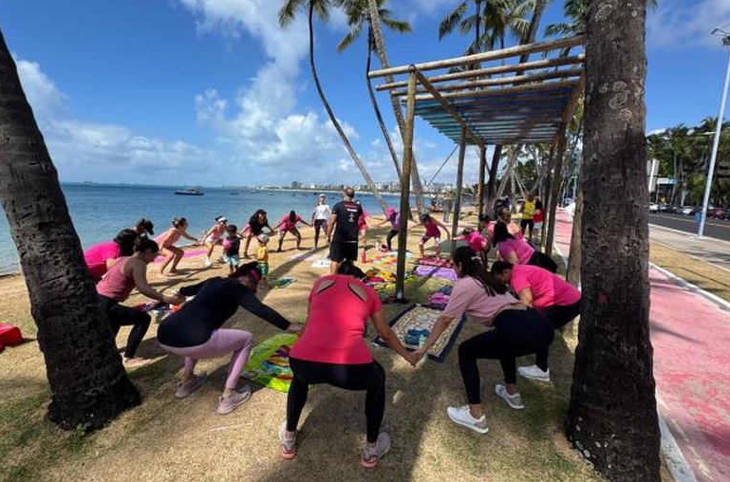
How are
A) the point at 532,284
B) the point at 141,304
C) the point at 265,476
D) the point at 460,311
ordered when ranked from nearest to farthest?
the point at 265,476, the point at 460,311, the point at 532,284, the point at 141,304

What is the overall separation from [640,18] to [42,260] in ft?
15.0

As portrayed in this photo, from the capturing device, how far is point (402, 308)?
18.7 ft

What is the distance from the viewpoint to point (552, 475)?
2452 mm

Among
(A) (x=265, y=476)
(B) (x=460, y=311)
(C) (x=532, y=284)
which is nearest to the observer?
(A) (x=265, y=476)

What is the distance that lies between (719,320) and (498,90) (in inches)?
210

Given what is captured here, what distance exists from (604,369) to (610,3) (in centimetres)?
251

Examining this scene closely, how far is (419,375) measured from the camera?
12.1ft

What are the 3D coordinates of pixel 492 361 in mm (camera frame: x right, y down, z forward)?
(1526, 1450, 4168)

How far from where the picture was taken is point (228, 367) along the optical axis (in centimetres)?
377

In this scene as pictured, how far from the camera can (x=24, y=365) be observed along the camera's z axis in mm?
3696

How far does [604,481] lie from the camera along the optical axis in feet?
7.93

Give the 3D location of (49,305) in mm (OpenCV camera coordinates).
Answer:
(-2434, 503, 2570)

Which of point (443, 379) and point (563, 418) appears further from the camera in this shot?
point (443, 379)

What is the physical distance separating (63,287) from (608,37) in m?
4.35

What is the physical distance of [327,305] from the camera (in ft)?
7.57

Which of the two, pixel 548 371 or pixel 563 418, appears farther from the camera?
pixel 548 371

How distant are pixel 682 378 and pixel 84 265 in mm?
6156

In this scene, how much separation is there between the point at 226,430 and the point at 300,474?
2.65ft

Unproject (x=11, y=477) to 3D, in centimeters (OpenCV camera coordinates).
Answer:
(-240, 161, 225)

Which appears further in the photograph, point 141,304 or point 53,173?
point 141,304

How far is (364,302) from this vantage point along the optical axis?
2.33 meters

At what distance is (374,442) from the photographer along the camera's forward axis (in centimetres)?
248
